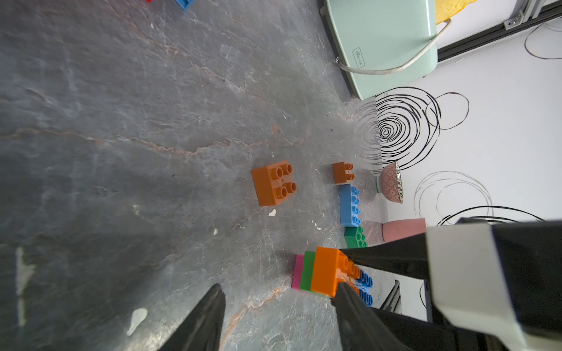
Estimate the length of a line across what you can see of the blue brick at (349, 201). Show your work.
True size ≈ 6.6 cm
Edge pixels: (349, 184), (350, 226)
Size in pixels = √((350 - 349)² + (226 - 184)²) = 42 px
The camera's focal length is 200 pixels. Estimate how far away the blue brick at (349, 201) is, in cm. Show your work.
Distance = focal length · true size / size in pixels = 200 · 6.6 / 42 = 31.4 cm
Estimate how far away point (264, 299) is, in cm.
16.4
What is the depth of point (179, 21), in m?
0.13
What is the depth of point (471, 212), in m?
0.59
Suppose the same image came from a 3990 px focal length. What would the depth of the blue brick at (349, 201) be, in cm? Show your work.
Distance = focal length · true size / size in pixels = 3990 · 6.6 / 42 = 627.0 cm
